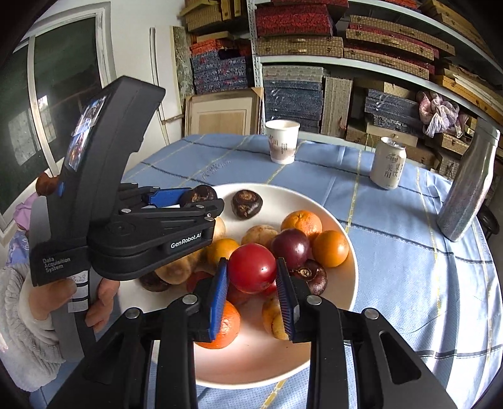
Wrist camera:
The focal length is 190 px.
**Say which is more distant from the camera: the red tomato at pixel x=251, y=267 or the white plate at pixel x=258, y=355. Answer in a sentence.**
Seen from the camera, of the red tomato at pixel x=251, y=267 and the white plate at pixel x=258, y=355 the further one is the white plate.

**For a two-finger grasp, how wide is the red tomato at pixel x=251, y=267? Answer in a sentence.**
The red tomato at pixel x=251, y=267 measures 0.029m across.

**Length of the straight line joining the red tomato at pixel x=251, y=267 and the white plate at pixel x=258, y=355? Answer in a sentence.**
The distance from the red tomato at pixel x=251, y=267 to the white plate at pixel x=258, y=355 is 0.090m.

